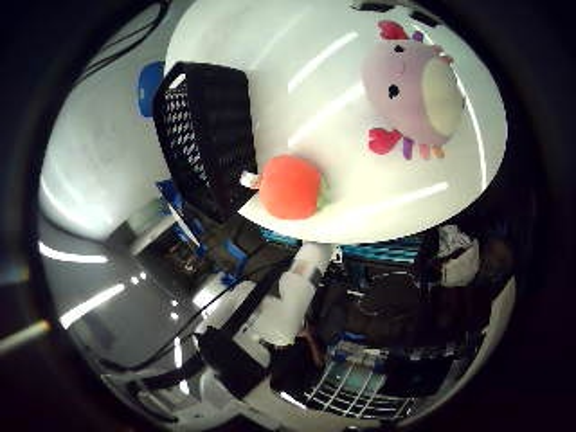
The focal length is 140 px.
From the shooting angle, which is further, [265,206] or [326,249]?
[326,249]

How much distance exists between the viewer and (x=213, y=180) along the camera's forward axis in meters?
0.225

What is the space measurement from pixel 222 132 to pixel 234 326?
1.258 feet

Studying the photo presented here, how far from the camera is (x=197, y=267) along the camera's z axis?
17.956 feet

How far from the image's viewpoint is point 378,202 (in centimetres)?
21.4

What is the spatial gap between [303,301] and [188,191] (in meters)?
0.506

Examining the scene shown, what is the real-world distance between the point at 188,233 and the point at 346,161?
2551 mm

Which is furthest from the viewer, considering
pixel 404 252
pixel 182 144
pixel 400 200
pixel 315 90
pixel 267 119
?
pixel 182 144

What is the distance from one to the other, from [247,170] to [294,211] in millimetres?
163

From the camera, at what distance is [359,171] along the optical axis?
0.677 ft

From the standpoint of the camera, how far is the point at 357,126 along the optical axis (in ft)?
0.547

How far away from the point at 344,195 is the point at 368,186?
1.89 inches

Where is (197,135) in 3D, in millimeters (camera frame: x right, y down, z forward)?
(-135, -119, 166)

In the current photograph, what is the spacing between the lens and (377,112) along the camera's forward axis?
0.138 metres

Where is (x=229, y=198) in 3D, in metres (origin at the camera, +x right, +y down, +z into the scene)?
(-0.119, -0.031, 0.275)

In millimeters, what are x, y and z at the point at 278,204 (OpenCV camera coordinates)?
(-12, -15, 213)

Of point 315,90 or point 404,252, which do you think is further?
point 404,252

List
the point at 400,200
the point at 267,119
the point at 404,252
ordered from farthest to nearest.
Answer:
the point at 404,252, the point at 267,119, the point at 400,200

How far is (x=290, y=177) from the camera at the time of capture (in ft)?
0.637

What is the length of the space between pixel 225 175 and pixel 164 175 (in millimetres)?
4196

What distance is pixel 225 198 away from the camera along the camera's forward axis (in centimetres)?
26.6

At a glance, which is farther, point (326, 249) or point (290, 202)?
point (326, 249)

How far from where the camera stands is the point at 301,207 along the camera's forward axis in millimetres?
213
